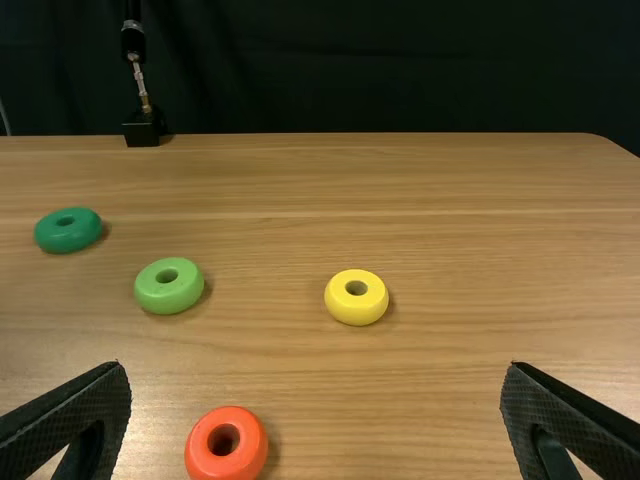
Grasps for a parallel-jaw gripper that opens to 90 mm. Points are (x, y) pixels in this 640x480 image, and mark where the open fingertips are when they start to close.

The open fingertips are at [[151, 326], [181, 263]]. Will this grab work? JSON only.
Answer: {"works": true}

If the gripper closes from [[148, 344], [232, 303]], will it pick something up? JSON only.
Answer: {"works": false, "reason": "misses"}

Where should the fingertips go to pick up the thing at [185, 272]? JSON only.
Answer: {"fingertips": [[123, 306], [215, 278]]}

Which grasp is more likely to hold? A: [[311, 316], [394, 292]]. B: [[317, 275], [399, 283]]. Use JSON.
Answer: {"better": "A", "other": "slips"}

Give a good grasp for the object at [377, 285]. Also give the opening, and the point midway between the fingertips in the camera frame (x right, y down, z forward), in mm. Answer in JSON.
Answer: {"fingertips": [[311, 299], [400, 309]], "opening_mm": 69, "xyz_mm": [33, 49, 304]}

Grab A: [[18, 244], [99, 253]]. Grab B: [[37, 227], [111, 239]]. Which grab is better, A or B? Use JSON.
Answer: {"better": "B", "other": "slips"}

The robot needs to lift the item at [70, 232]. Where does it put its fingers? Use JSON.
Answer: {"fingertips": [[25, 250], [112, 221]]}

